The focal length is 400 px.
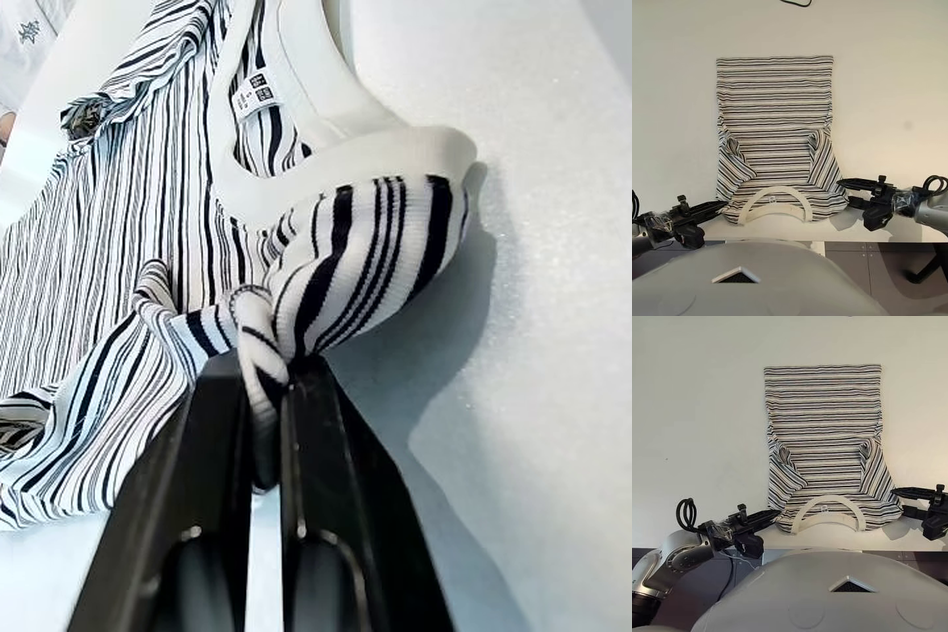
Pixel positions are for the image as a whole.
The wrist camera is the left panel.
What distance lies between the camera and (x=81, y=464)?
0.531ft

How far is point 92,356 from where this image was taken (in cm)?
18.0

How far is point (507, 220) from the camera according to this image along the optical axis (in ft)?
0.326

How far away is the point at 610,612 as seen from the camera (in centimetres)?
6.8

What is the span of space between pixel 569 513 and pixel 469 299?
4.6 cm

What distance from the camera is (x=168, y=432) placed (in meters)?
0.063

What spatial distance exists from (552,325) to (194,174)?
0.171 meters

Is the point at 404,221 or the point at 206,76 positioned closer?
the point at 404,221

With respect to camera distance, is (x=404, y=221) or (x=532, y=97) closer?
(x=404, y=221)

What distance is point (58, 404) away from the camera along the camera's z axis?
0.175 metres

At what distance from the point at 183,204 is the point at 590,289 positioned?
17.2 cm

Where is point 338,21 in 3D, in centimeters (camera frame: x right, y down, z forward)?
(0.8, -11.8, 16.8)

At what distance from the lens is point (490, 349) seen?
0.091 meters

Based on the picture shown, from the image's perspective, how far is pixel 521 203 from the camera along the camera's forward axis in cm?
9.9

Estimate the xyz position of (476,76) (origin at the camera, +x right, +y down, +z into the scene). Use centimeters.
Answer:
(4.5, -6.8, 12.2)

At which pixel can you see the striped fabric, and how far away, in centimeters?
(341,265), 8.2 centimeters

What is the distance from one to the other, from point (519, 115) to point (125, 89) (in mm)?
286
